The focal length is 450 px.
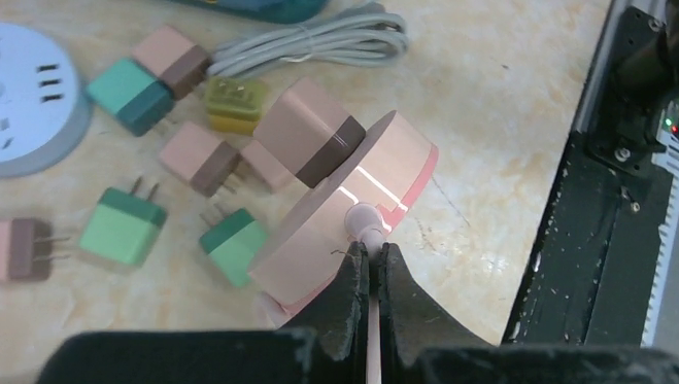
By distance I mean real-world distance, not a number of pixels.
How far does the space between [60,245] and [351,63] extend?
269 millimetres

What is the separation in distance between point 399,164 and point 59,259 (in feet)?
0.91

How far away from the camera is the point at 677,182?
1.390 ft

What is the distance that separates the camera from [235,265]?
321mm

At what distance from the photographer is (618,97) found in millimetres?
430

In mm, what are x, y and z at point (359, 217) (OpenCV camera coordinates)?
(7, 9, 160)

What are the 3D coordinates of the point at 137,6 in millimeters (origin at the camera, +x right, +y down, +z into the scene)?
(-170, -157, 391)

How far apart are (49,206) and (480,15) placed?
0.42 meters

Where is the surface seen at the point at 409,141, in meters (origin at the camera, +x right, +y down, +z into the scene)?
(0.029, -0.020, 0.180)

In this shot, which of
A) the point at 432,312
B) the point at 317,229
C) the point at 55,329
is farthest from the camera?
the point at 55,329

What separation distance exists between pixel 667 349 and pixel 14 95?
0.56 meters

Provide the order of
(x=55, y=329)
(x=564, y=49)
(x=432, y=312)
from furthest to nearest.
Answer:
(x=564, y=49)
(x=55, y=329)
(x=432, y=312)

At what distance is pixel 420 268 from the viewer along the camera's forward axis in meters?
0.37

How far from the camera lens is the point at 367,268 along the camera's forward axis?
0.12m

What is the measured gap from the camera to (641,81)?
0.40 meters

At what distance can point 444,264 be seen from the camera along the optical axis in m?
0.37

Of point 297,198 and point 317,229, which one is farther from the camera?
point 297,198

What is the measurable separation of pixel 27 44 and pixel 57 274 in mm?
166

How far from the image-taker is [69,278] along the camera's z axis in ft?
1.07

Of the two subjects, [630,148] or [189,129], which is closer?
[189,129]

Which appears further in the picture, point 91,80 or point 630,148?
point 630,148

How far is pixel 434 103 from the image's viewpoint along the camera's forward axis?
41.0 centimetres

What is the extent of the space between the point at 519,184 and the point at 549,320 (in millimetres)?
123
